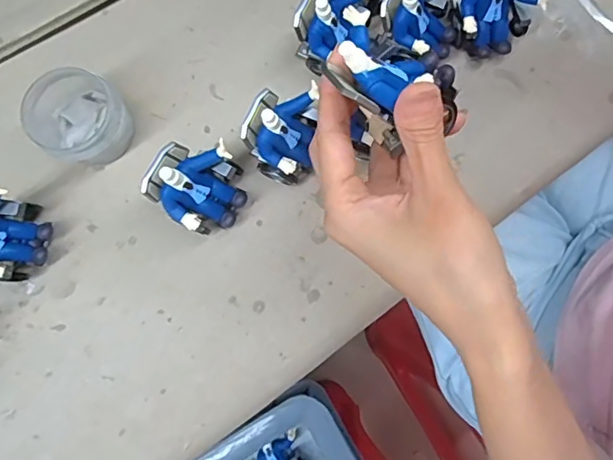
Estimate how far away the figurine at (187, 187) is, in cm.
32.6
